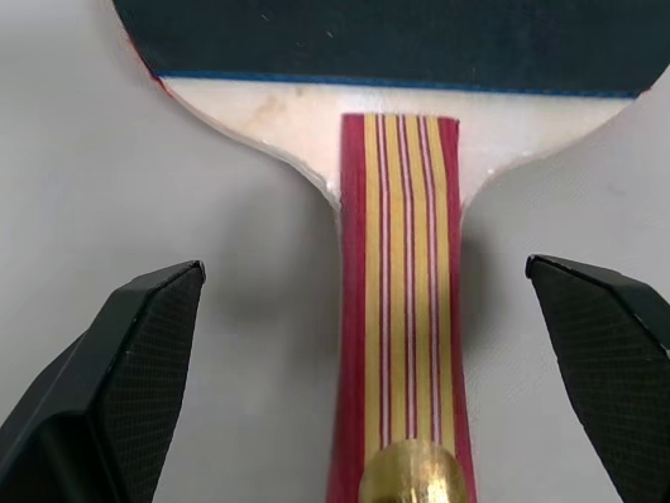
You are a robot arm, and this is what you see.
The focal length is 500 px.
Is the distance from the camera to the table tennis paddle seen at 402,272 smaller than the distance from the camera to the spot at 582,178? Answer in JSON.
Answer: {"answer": true}
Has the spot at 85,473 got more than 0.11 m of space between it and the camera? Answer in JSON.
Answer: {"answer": false}
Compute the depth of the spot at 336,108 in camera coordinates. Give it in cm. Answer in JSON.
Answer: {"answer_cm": 12.1}
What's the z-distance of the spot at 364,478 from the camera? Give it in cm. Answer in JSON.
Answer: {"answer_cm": 8.7}
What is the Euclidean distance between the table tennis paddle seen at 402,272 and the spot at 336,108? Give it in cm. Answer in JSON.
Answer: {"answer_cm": 4.4}
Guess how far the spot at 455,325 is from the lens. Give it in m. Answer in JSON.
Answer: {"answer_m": 0.104}
